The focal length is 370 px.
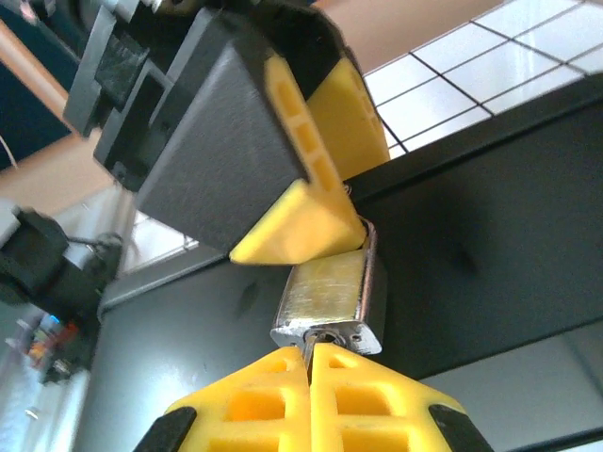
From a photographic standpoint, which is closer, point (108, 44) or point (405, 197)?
point (108, 44)

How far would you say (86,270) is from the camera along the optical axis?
0.510 meters

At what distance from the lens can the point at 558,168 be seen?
0.381 feet

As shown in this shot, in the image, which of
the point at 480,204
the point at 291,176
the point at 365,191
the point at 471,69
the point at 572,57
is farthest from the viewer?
the point at 471,69

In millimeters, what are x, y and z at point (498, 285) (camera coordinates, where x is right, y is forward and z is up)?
(54, 101, -15)

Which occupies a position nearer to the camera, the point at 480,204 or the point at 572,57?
the point at 480,204

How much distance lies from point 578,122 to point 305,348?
0.387 feet

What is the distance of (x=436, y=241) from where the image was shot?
0.117m

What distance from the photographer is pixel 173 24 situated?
0.372 ft

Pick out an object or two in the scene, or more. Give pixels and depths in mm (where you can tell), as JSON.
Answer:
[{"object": "small silver-grey squarish metal padlock", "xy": [331, 287], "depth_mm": 105}, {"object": "thin silvery metal key", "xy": [307, 347]}]

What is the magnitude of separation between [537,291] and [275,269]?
0.084 metres

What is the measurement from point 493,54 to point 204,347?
532 millimetres

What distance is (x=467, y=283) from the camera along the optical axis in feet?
0.344

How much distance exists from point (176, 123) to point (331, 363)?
0.075 meters

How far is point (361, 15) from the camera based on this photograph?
0.591m

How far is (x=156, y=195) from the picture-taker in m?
0.109

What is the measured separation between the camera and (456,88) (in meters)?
0.472

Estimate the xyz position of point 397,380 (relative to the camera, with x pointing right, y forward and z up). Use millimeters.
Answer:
(18, 71, -29)
